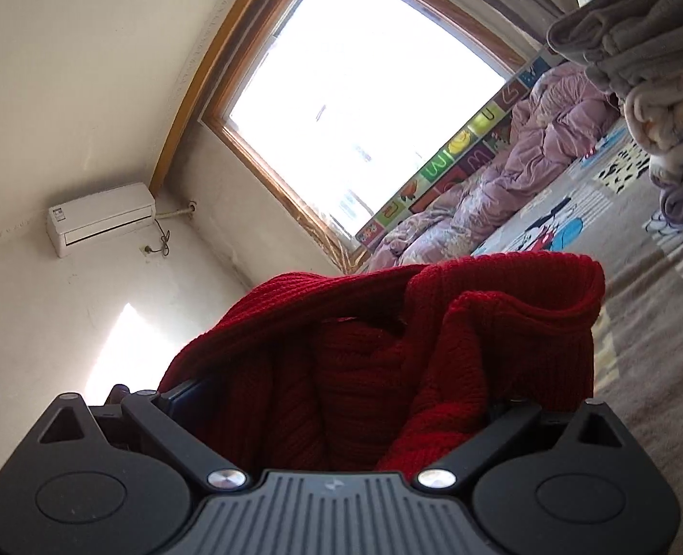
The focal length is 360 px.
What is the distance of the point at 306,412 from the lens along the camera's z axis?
0.120m

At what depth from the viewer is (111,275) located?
1986 millimetres

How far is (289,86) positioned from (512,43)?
1321 mm

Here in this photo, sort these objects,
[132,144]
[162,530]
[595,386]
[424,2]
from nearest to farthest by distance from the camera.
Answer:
[162,530] → [595,386] → [424,2] → [132,144]

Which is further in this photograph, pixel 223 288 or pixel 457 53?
pixel 223 288

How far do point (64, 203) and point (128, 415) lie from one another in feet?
8.375

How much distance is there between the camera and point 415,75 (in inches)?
64.86

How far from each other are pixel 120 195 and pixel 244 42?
136.1 centimetres

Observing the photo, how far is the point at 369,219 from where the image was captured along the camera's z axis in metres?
1.928

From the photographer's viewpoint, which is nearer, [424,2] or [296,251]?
[424,2]

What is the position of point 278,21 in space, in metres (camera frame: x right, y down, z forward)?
(-0.386, -1.629, 1.822)

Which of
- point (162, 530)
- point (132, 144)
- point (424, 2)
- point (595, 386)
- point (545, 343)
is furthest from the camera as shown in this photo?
point (132, 144)

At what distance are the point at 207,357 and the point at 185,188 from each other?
2.861m

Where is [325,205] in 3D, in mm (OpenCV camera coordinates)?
(-98, -437, 2157)

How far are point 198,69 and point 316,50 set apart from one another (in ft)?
2.632

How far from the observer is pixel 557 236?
1.895 feet

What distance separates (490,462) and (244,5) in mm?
2377

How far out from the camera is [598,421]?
0.221 ft

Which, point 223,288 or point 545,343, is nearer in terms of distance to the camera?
point 545,343

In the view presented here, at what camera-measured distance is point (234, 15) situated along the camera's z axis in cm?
168.7

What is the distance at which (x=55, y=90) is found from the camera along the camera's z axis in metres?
1.274

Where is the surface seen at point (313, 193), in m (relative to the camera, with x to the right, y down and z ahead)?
(-0.173, -0.515, 2.162)

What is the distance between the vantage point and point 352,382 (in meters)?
0.117
